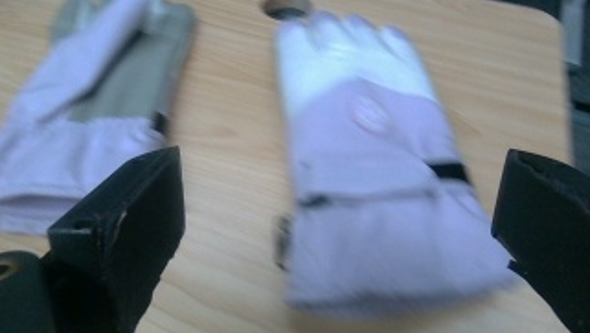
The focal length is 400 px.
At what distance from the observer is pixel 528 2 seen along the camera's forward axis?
4.781 feet

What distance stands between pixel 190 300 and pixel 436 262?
0.422 feet

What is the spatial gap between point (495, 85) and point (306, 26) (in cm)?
15.9

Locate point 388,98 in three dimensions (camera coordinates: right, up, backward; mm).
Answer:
(62, 45, -261)

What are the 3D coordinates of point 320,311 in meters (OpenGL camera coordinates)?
(0.013, -0.072, -0.202)

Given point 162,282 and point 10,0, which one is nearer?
point 162,282

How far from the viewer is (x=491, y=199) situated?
0.828ft

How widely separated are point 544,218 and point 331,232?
13.4cm

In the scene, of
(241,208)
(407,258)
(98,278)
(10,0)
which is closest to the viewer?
(98,278)

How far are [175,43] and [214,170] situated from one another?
122 mm

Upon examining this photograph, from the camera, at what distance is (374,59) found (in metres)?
0.281

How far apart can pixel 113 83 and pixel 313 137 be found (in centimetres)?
15.2

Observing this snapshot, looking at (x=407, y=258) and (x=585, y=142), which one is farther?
(x=585, y=142)

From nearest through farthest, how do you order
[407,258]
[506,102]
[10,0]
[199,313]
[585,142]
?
[407,258], [199,313], [506,102], [10,0], [585,142]

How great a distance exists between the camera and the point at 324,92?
0.259 m

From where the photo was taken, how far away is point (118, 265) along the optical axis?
0.065 metres

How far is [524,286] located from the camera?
0.219m

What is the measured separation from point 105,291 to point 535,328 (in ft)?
0.721

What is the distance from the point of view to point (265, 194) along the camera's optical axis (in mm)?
256

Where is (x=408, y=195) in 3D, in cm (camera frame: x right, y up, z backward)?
(6.0, -1.5, -21.1)

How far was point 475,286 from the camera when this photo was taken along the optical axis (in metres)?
0.188

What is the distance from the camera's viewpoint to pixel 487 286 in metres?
0.189

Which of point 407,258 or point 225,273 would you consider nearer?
point 407,258
